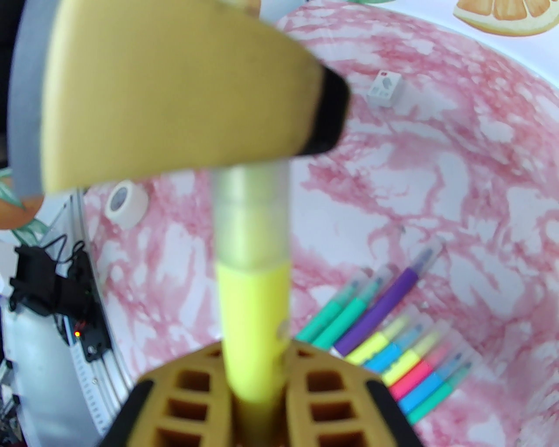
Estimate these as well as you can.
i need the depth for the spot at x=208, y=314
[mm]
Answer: I'd say 293 mm.
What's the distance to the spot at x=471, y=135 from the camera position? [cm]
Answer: Estimated at 24.8 cm.
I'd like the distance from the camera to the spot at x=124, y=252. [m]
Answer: Roughly 0.400 m.
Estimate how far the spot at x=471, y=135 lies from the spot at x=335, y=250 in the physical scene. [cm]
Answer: They're about 20.4 cm apart.
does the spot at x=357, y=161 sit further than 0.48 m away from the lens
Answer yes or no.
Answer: no
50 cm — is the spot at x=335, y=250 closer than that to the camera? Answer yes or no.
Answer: yes
